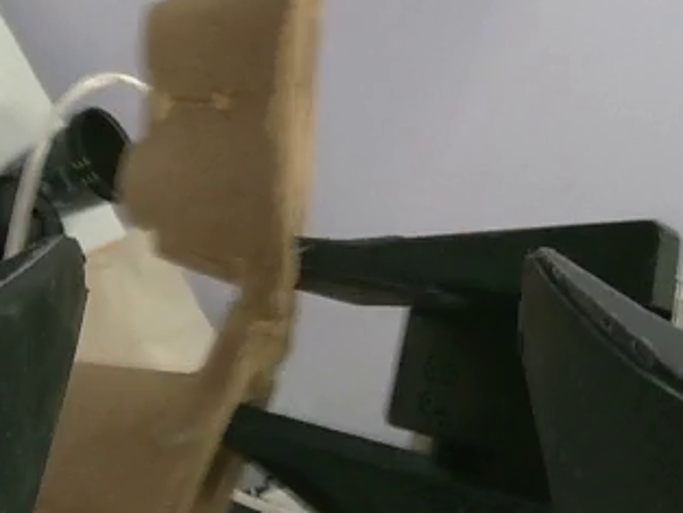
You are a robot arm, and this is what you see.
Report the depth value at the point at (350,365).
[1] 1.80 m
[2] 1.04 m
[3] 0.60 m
[2]
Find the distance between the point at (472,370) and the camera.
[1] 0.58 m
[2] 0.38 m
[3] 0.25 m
[3]
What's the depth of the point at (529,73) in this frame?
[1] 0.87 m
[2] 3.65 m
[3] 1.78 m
[1]
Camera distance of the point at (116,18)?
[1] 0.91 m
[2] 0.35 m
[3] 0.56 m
[1]
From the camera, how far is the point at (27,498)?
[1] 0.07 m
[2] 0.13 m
[2]
